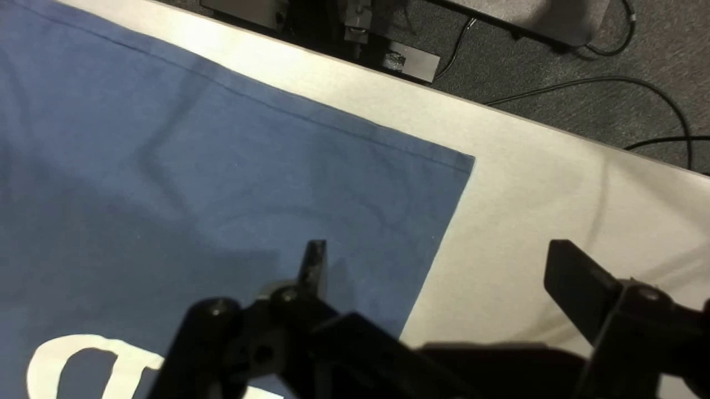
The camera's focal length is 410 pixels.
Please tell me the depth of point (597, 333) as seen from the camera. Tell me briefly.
Roughly 12.8 cm from the viewpoint.
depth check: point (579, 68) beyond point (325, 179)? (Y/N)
Y
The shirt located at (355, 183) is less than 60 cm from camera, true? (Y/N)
Y
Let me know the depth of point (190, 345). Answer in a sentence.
The camera is 9.4 cm from point (190, 345).
